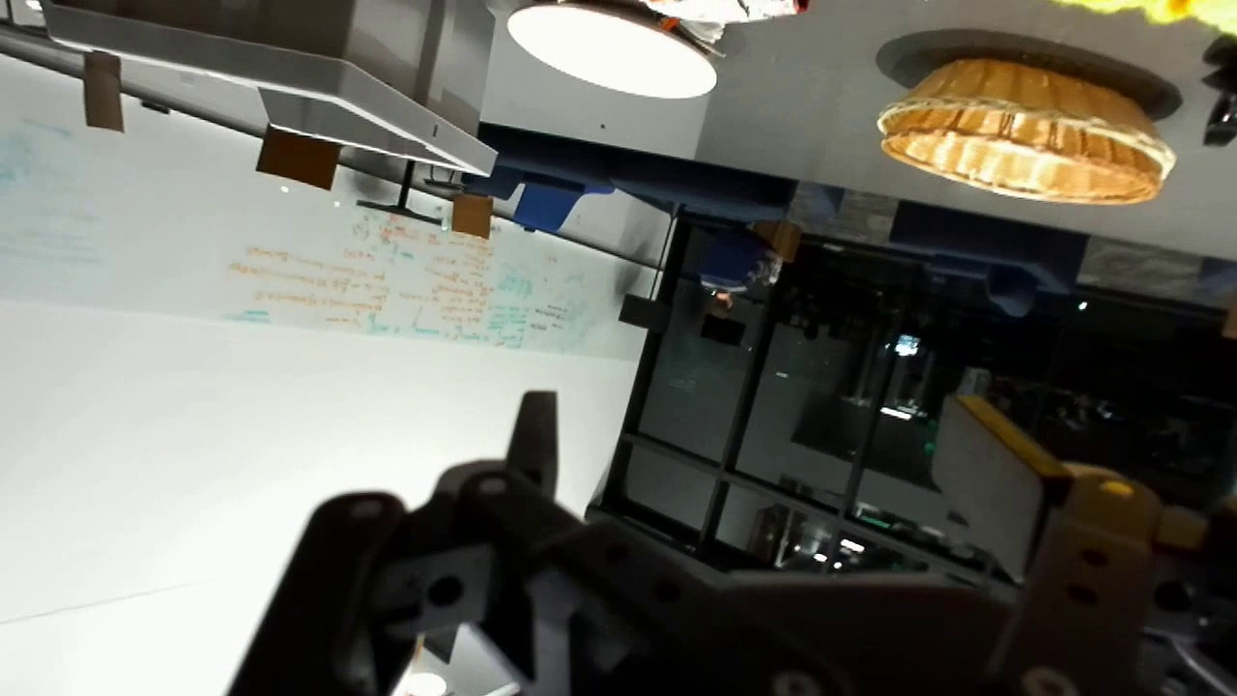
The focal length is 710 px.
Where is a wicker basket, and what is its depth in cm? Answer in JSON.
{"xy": [1025, 130], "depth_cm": 53.0}
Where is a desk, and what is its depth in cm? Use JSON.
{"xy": [808, 93], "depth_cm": 75.2}
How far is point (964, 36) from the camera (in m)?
0.547
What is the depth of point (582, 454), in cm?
581.1
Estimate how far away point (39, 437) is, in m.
3.094
